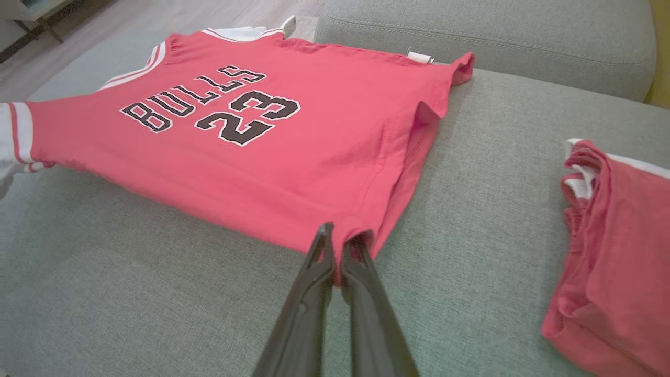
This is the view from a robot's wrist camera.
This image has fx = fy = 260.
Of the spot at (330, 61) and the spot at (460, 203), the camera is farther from the spot at (330, 61).
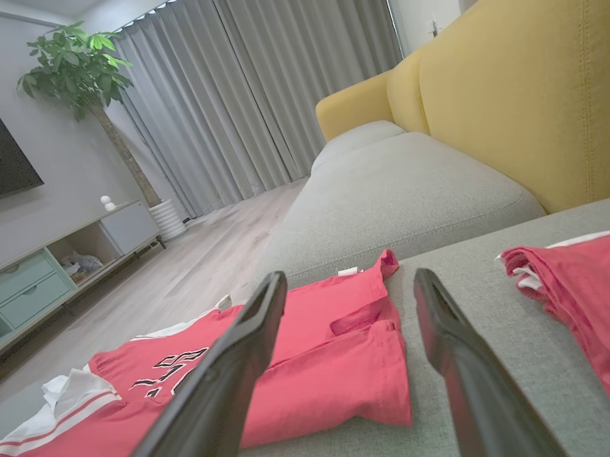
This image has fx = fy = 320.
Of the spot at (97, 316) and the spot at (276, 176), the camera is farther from the spot at (276, 176).
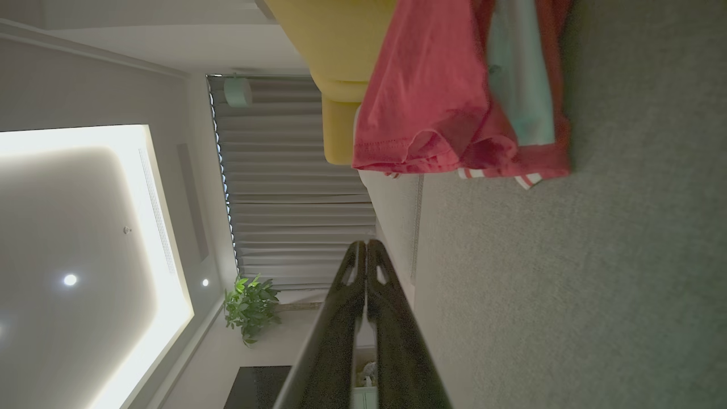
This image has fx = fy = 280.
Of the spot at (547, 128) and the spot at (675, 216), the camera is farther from the spot at (547, 128).
